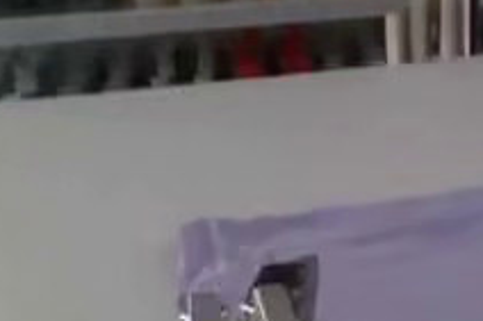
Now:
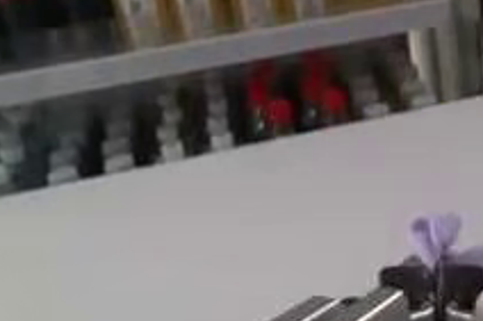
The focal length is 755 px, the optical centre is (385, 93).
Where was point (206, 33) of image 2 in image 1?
[199, 0]
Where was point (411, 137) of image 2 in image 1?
[319, 88]
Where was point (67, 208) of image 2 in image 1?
[62, 111]
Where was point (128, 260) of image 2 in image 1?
[100, 146]
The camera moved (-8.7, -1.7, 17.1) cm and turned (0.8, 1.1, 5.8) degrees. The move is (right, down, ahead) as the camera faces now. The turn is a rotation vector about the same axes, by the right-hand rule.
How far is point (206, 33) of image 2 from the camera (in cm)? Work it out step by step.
Match in image 1: (199, 0)
Lens distortion: small
With the camera's turn undone = (199, 0) rotated by (-0.8, -1.1, -5.8) degrees = (176, 30)
Disparity in x = 176 − 206 = -30 px
Pixels from centre = 176 − 385 = -209 px
Depth = (focal length × move right − pixels from centre × move ahead) ÷ disparity = (755 × (-8.7) − (-209) × 17.1) ÷ (-30) = (-6568.5 − (-3573.9)) ÷ (-30) = -2994.6 ÷ (-30) = 99.8 cm
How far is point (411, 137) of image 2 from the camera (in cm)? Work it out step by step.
Match in image 1: (319, 88)
Lens distortion: small
With the camera's turn undone = (319, 88) rotated by (-0.8, -1.1, -5.8) degrees = (305, 106)
Disparity in x = 305 − 411 = -106 px
Pixels from centre = 305 − 385 = -80 px
Depth = (focal length × move right − pixels from centre × move ahead) ÷ disparity = (755 × (-8.7) − (-80) × 17.1) ÷ (-106) = (-6568.5 − (-1368)) ÷ (-106) = -5200.5 ÷ (-106) = 49.1 cm
